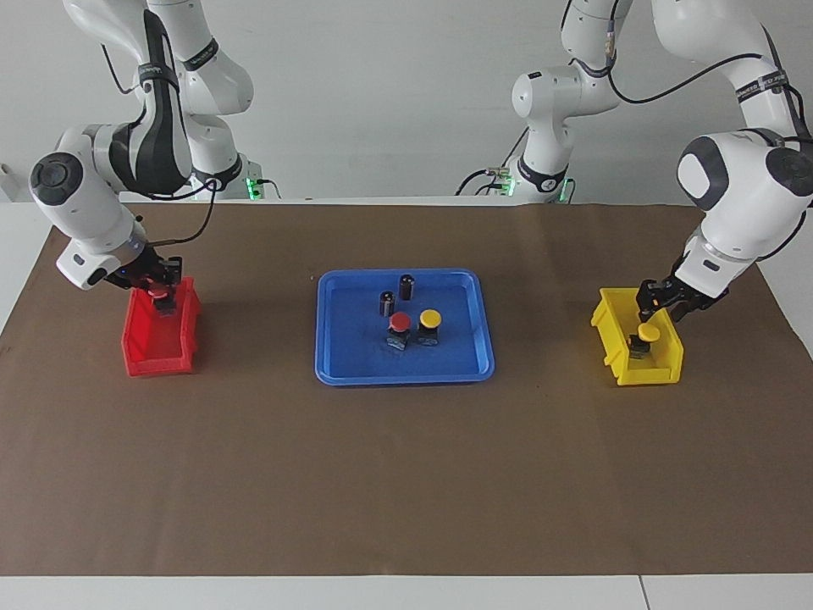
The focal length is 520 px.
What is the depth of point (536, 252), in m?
1.17
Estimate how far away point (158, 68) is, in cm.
73.0
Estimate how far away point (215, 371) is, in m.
0.98
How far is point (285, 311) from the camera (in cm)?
106.3
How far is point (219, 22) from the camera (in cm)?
148.8
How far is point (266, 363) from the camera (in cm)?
99.1
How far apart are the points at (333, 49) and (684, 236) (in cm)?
110.7
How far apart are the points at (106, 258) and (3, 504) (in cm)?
44.0
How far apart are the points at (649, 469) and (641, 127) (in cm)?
140.9
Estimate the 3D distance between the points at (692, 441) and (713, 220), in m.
0.41
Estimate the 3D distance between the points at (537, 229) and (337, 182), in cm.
99.7
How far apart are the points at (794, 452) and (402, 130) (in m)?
1.42
